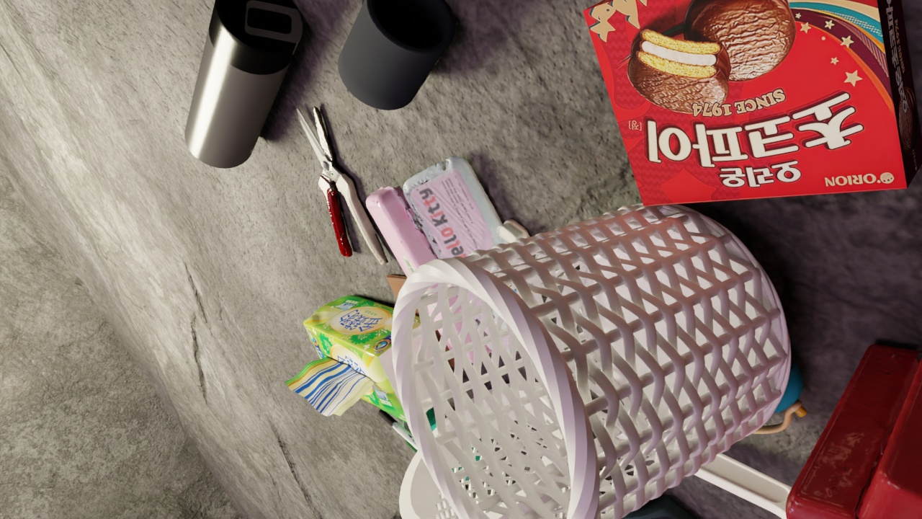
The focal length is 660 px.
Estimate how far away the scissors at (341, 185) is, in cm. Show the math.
Edges: (312, 107), (383, 265)
Real size parallel to the image plane ≈ 19.9 cm
Size in pixels = √((383 − 312)² + (265 − 107)²) = 173 px
Depth = focal length × real size / size in pixels = 660 × 19.9 / 173 = 75.9 cm
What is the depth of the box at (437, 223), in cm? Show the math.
Edges: (403, 272), (517, 223)
Real size parallel to the image plane ≈ 12.2 cm
Size in pixels = √((517 − 403)² + (272 − 223)²) = 124 px
Depth = focal length × real size / size in pixels = 660 × 12.2 / 124 = 64.9 cm
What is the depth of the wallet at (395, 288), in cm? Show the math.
Edges: (398, 274), (452, 367)
Real size parallel to the image plane ≈ 12.7 cm
Size in pixels = √((452 − 398)² + (367 − 274)²) = 108 px
Depth = focal length × real size / size in pixels = 660 × 12.7 / 108 = 77.6 cm
